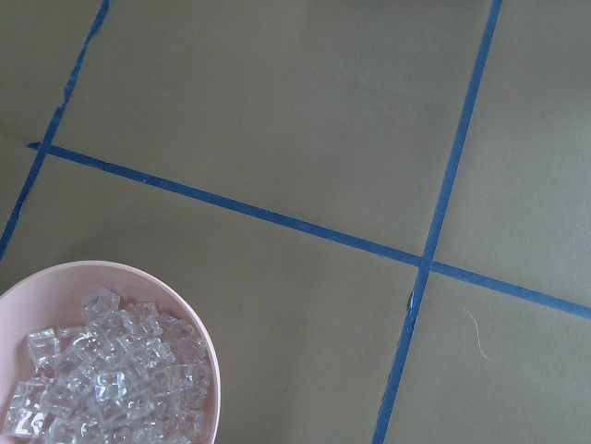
**How far back from the lens is the ice at column 102, row 389? Roughly is fine.**
Approximately 35 cm.

**does the surface at column 474, row 417 sit further than 20 cm away from the lens**
Yes.

**Estimate the distance that separates the surface at column 474, row 417 and the ice at column 102, row 389. Roughly is fine.**
Approximately 32 cm.

**How far back from the lens is the surface at column 285, row 318? Roughly is fine.**
Approximately 40 cm.

**does the surface at column 529, row 79 sit further than 80 cm away from the lens**
No.

**In three-dimensional space, how far apart are the surface at column 537, row 131 and the surface at column 300, row 249? Roughly is fine.**
Approximately 26 cm.

**What's the distance from my viewpoint to the surface at column 237, row 39? Roughly is fine.**
Approximately 45 cm.

